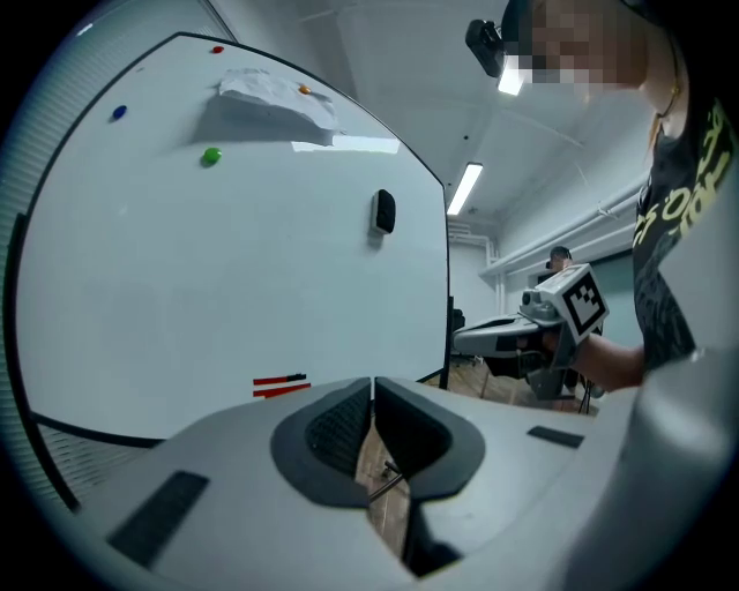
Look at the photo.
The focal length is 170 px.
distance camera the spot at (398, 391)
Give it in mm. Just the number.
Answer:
89
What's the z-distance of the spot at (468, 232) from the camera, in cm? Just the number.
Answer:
360.6
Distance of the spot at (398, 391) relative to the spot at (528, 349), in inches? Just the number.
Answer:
6.8
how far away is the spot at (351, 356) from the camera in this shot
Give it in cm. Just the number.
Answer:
36.2
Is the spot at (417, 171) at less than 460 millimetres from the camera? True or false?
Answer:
False.
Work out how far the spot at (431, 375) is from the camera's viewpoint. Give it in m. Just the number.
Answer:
0.593
